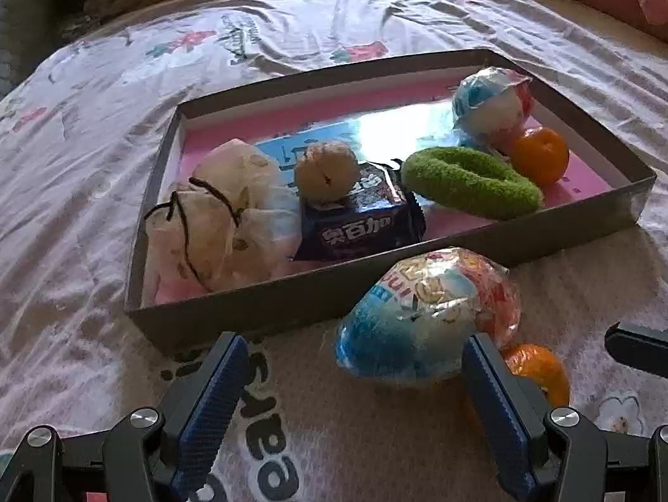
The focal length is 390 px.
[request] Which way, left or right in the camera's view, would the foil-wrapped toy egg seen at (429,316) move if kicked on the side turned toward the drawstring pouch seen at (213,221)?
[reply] right
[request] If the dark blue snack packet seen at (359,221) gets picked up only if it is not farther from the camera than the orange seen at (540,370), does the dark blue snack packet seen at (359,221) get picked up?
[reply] no
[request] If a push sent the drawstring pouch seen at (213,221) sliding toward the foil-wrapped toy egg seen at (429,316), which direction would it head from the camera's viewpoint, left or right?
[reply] right
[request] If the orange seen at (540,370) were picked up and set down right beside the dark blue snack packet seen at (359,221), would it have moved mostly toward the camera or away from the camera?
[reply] away from the camera
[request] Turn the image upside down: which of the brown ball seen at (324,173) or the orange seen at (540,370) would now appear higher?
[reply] the orange
